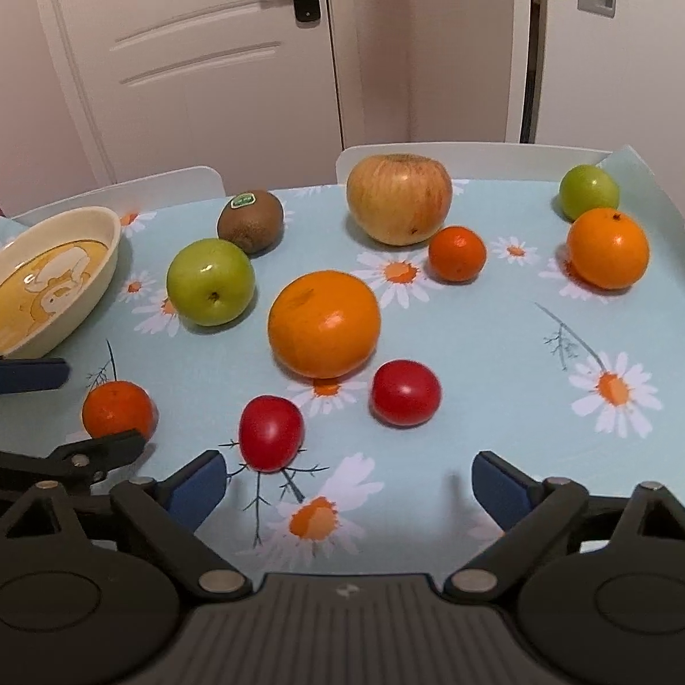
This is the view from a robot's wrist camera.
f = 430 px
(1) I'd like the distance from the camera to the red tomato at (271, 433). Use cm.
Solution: 19.1 cm.
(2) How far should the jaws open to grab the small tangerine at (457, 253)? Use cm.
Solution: 3.8 cm.
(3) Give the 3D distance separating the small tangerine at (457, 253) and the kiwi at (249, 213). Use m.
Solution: 0.148 m.
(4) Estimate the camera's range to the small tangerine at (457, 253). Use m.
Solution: 0.257 m.
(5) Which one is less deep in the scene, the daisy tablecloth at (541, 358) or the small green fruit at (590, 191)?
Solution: The daisy tablecloth.
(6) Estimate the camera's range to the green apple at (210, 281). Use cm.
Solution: 23.9 cm.
